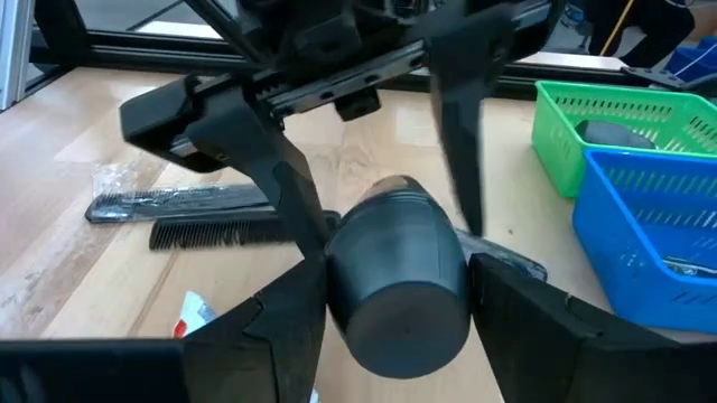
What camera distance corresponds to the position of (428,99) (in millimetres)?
416

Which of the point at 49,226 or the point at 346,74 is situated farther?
the point at 49,226

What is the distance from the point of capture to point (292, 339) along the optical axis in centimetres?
7.0

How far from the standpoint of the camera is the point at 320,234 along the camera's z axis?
0.160 meters

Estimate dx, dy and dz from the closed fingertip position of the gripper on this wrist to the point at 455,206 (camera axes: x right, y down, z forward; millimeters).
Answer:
(63, -17, 171)

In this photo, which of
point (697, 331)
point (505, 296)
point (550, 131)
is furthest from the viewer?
point (550, 131)

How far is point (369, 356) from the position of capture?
9.1 centimetres

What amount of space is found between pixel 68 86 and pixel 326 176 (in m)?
0.313

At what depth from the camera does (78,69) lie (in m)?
0.414

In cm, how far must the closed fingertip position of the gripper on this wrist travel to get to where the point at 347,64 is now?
8.6

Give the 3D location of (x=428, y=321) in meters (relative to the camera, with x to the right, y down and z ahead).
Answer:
(0.017, 0.028, 0.087)

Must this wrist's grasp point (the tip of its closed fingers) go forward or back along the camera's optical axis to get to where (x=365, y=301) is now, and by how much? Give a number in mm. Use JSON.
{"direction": "back", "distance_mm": 23}

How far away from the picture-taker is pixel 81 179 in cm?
27.4

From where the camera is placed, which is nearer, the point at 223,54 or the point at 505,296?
the point at 505,296

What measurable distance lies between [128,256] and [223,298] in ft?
0.234

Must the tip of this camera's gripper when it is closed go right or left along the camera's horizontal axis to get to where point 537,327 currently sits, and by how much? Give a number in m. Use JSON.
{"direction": "right", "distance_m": 0.024}

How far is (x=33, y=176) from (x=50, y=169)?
0.012 metres

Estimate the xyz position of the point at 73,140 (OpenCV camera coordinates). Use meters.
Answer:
(-0.247, -0.055, 0.311)

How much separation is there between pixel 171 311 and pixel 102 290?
4.5 cm

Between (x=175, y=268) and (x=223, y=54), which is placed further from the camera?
(x=223, y=54)

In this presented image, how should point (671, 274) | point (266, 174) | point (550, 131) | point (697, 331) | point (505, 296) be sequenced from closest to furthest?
point (505, 296) → point (266, 174) → point (671, 274) → point (697, 331) → point (550, 131)

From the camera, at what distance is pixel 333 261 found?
101 millimetres

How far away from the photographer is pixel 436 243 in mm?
93

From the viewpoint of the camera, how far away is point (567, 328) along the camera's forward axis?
2.42 inches

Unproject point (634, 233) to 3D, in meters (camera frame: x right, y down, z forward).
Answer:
(0.149, 0.016, 0.195)

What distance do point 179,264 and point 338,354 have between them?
0.113 meters

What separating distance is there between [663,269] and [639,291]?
0.080 feet
